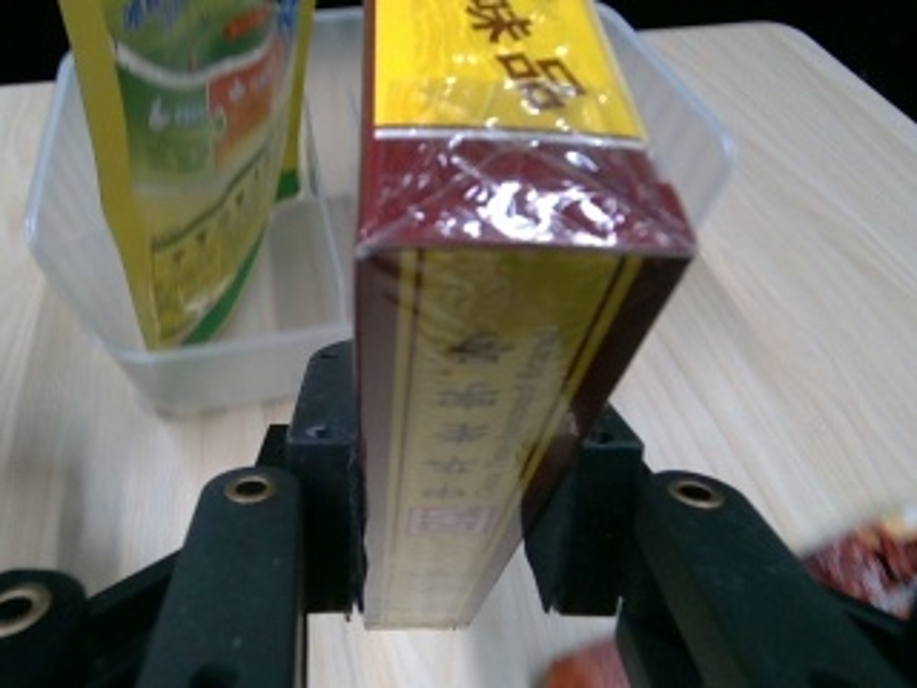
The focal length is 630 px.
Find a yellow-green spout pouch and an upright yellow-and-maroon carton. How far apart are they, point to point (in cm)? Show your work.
Yellow-green spout pouch: pixel (199, 159), depth ~ 18.2 cm
Upright yellow-and-maroon carton: pixel (500, 356), depth ~ 5.4 cm
Difference across the image ~ 8.3 cm
Depth difference = 18.2 - 5.4 = 12.8 cm
Total distance = sqrt(difference across the image**2 + depth difference**2) = sqrt(8.3**2 + 12.8**2) = 15.3 cm
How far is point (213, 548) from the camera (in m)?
0.060
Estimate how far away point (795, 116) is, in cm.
38.9
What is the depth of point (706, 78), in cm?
41.6
